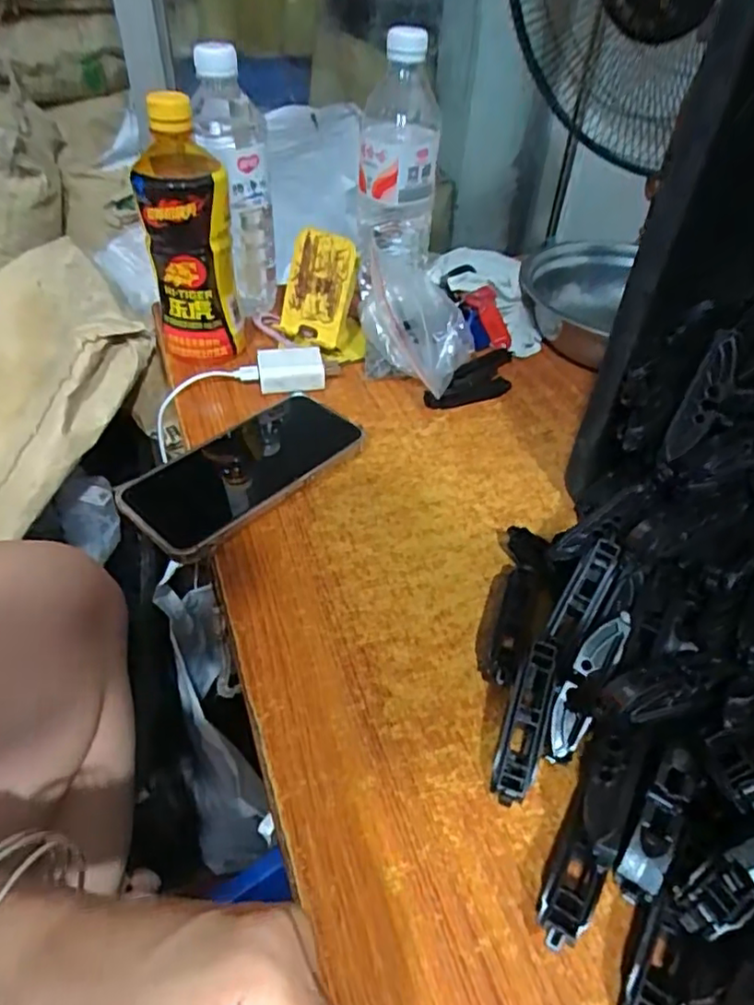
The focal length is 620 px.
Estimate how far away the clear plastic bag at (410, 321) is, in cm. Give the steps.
Edges: (406, 221), (426, 390)
Actual span ≈ 14.5 cm
Span in pixels = sqrt((426 - 406)^2 + (390 - 221)^2) = 170 px
Distance = focal length * actual span / span in pixels = 620 * 14.5 / 170 = 52.9 cm
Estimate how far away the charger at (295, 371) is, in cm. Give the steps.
Edges: (256, 370), (325, 370)
Actual span ≈ 5.8 cm
Span in pixels = 325 - 256 = 69 px
Distance = focal length * actual span / span in pixels = 620 * 5.8 / 69 = 52.1 cm
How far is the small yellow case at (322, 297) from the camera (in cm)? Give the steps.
Edges: (333, 233), (309, 343)
Actual span ≈ 9.8 cm
Span in pixels = sqrt((333 - 309)^2 + (343 - 233)^2) = 113 px
Distance = focal length * actual span / span in pixels = 620 * 9.8 / 113 = 53.8 cm
